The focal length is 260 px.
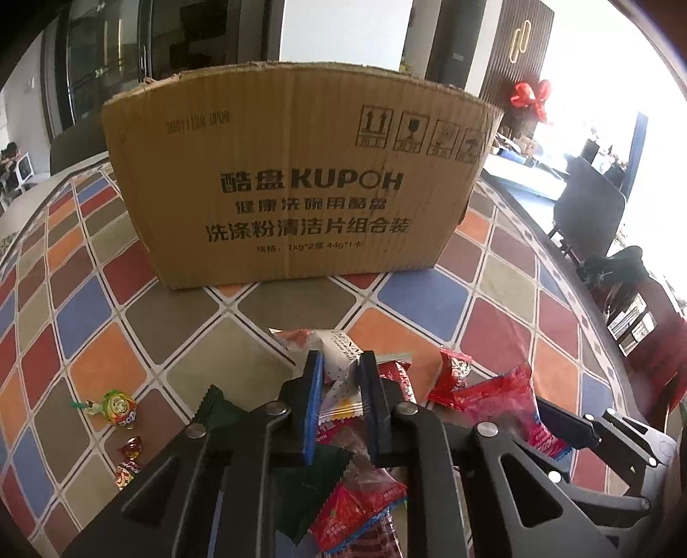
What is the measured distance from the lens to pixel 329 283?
0.677 ft

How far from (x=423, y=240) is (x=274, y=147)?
0.126 m

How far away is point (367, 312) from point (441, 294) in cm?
7.0

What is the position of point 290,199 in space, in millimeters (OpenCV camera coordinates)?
(-28, -52, 140)

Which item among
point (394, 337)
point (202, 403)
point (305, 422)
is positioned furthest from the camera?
point (394, 337)

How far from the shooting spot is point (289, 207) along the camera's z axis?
0.145m

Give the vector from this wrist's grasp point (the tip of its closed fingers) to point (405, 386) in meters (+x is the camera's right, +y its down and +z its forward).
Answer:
(0.038, 0.020, 0.013)

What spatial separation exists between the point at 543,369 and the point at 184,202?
29.6 centimetres

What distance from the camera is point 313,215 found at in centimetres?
15.3

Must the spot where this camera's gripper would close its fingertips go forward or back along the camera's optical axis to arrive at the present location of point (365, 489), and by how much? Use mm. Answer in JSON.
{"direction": "back", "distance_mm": 30}

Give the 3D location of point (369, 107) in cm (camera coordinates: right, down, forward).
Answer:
(1.4, -8.8, 10.3)

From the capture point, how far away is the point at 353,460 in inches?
4.38

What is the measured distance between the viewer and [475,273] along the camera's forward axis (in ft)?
0.777

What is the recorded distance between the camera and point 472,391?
135 millimetres

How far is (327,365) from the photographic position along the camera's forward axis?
120 mm

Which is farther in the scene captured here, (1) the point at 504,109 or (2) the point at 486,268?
(1) the point at 504,109

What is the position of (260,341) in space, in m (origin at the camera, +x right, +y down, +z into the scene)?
(-0.054, 0.033, 0.169)

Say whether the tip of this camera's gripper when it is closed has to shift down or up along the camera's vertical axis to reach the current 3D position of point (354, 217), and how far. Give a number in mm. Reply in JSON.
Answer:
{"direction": "up", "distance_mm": 82}

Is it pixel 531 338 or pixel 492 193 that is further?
pixel 492 193

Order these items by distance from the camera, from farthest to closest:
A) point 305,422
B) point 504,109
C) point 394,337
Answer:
point 504,109, point 394,337, point 305,422

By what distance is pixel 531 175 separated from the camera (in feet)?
6.301

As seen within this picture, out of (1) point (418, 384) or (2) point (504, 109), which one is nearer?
(1) point (418, 384)

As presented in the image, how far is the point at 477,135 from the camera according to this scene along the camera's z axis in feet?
0.394

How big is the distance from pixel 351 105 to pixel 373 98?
1.1cm

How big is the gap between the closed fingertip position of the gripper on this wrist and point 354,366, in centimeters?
1.6

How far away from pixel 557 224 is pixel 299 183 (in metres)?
1.528

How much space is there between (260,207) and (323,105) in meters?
0.067
